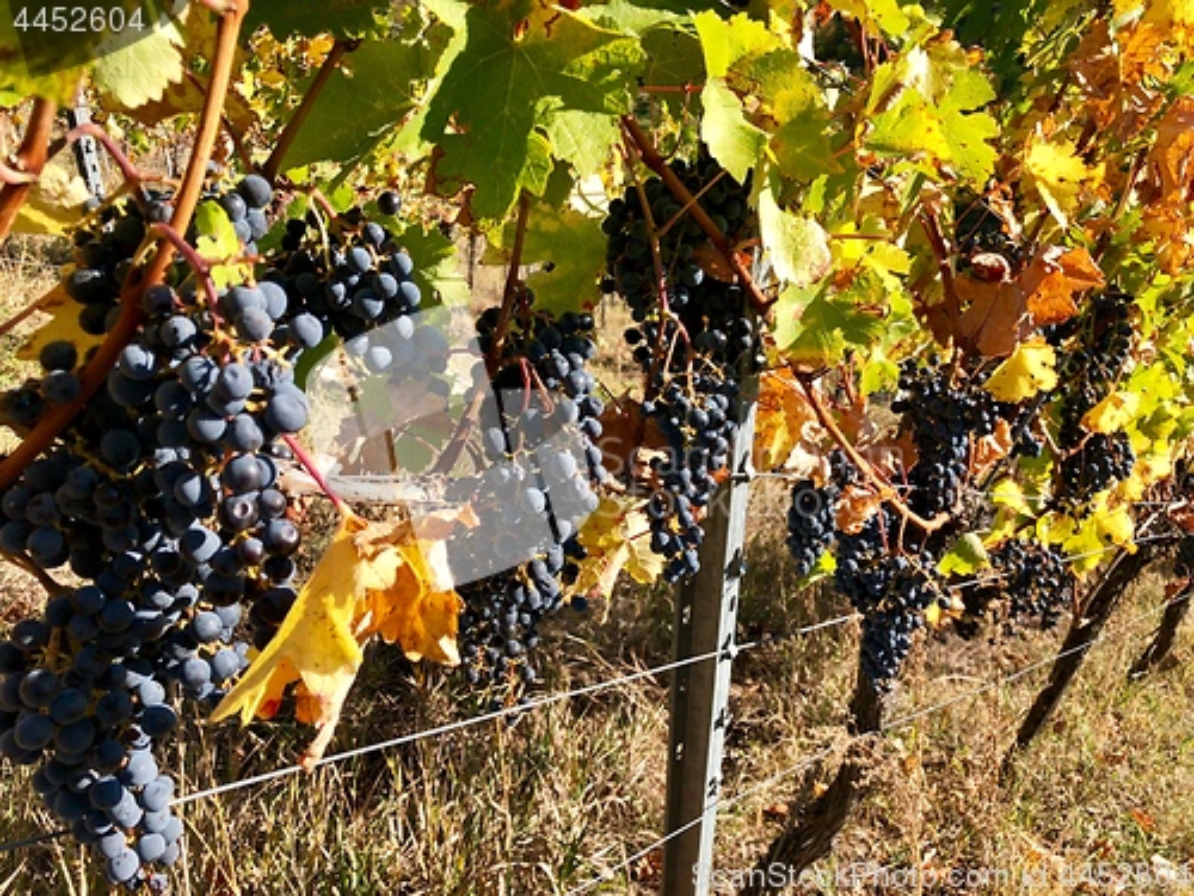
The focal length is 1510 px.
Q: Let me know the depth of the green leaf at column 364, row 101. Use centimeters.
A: 78.8 cm
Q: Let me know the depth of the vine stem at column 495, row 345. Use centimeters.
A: 83.9 cm
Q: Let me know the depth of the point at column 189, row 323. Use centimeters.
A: 61.3 cm
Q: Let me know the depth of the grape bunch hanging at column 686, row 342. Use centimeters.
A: 89.1 cm
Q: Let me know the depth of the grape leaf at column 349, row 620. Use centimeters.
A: 69.8 cm
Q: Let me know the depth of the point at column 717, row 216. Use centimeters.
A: 89.1 cm
